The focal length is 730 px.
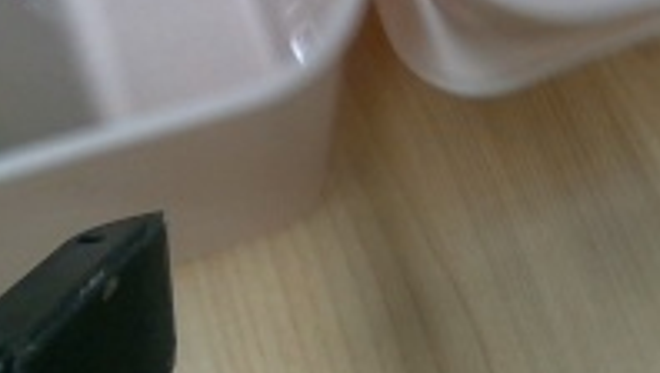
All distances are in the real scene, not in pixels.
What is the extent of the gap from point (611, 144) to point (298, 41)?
111 millimetres

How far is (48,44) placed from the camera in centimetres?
24.3

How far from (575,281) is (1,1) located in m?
0.21

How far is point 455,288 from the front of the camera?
0.23 metres

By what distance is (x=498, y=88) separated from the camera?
0.24 m

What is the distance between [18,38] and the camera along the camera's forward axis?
0.24 metres

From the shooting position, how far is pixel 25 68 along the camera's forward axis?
0.789 feet

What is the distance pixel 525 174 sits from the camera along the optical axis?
0.778 ft

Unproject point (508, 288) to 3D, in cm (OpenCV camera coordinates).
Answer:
(5.7, 3.3, 22.8)

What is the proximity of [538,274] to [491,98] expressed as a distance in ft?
0.20

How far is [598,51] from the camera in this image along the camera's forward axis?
24.7cm

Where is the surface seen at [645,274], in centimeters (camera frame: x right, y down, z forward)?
(10.4, 2.9, 23.0)

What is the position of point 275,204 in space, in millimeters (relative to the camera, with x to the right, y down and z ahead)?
(-16, 6, 218)

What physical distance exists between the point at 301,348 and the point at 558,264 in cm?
8.7

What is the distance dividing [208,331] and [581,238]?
123 mm

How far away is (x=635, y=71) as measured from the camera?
24.7cm

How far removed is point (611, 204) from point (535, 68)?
53 millimetres

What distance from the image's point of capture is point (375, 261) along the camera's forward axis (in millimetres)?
229
